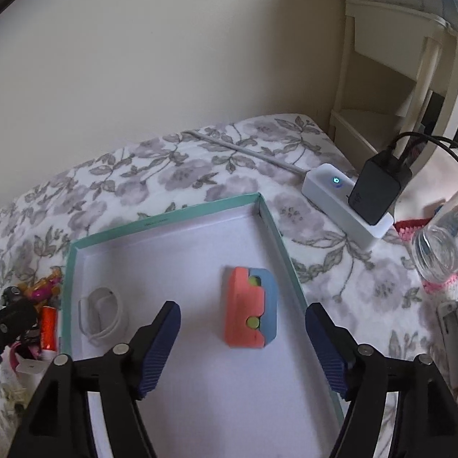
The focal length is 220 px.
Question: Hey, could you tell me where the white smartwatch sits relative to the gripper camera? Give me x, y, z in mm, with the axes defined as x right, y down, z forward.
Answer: (-146, 76, 194)

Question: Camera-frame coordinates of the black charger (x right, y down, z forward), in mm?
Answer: (128, -53, 175)

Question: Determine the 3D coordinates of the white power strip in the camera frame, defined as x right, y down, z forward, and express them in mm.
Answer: (116, -45, 225)

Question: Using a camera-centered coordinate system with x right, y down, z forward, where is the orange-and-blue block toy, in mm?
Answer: (9, 52, 178)

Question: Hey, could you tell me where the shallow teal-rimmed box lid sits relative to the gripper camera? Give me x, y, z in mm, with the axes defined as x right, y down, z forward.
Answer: (-74, -30, 230)

